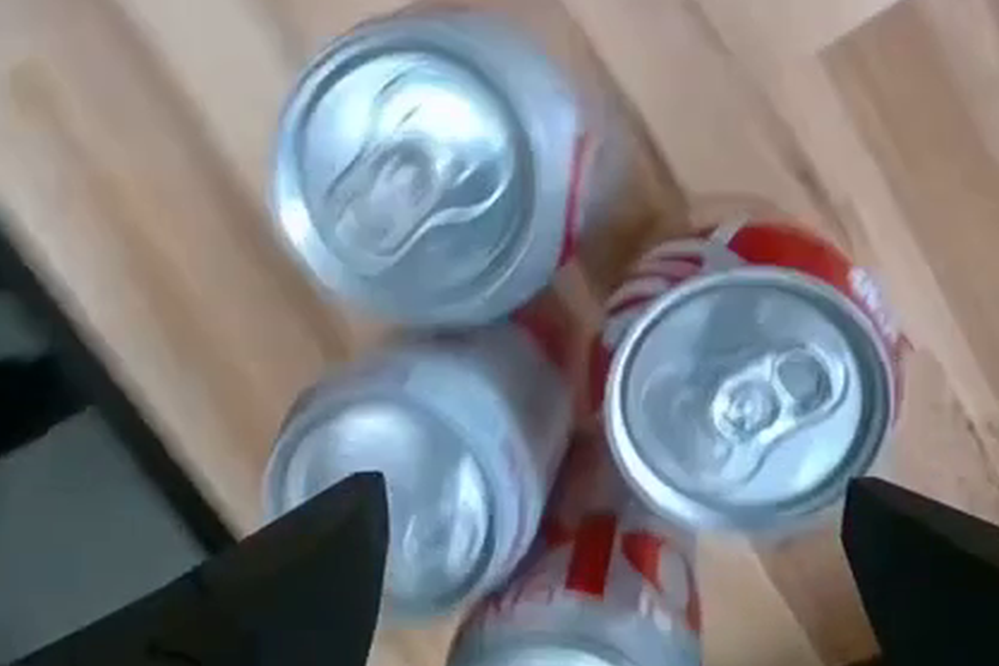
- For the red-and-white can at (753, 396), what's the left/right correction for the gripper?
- right: 2.8 cm
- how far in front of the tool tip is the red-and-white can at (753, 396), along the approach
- 4.7 cm
